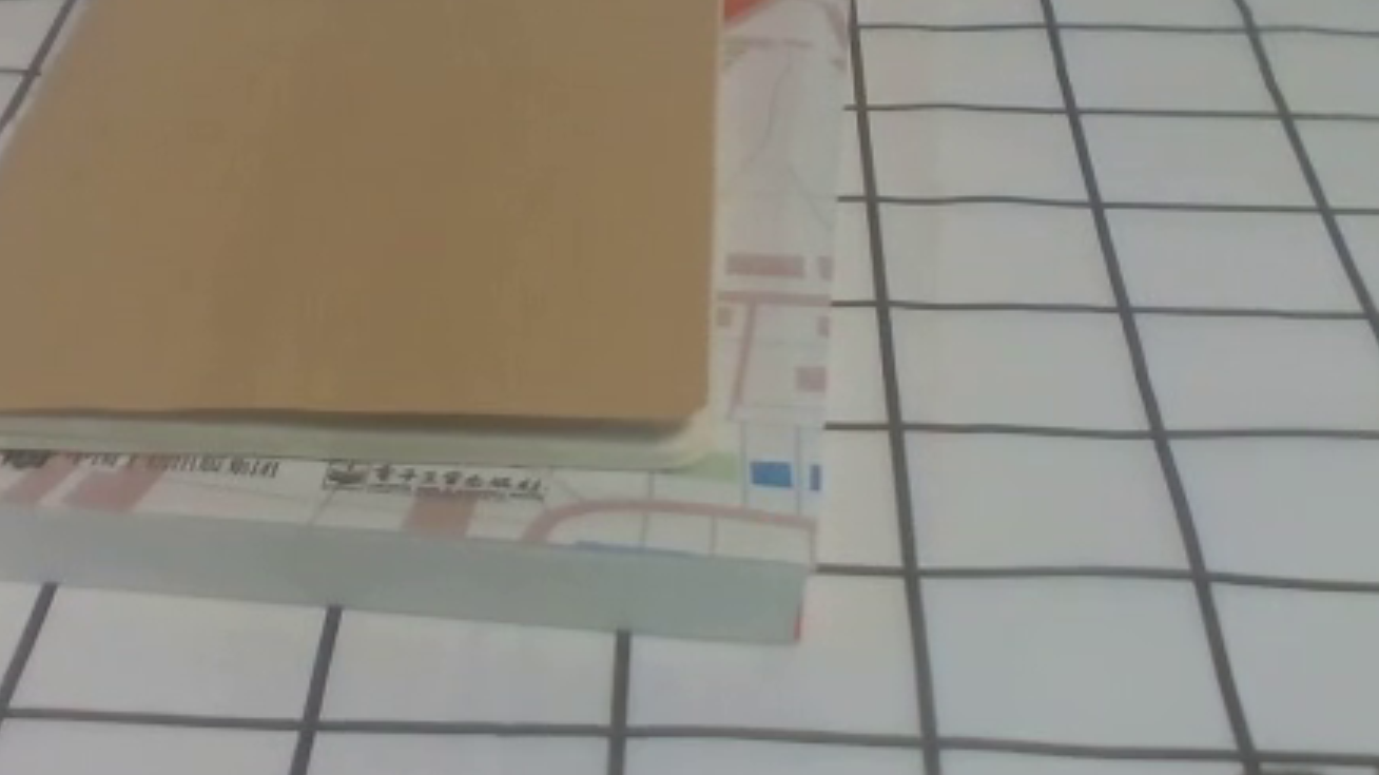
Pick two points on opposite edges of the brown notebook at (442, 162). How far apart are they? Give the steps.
Actual size ≈ 14.1 cm
Endpoints: (6, 149), (711, 171)
Apparent size = sqrt((711 - 6)^2 + (171 - 149)^2) = 705 px
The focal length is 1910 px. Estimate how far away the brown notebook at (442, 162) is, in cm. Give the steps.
Distance from the camera = focal length * actual size / apparent size = 1910 * 14.1 / 705 = 38.2 cm
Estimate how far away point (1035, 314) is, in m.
0.38
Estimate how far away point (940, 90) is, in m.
0.45
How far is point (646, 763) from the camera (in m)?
0.29
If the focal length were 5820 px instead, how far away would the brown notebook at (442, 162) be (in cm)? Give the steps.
Distance from the camera = focal length * actual size / apparent size = 5820 * 14.1 / 705 = 116.4 cm
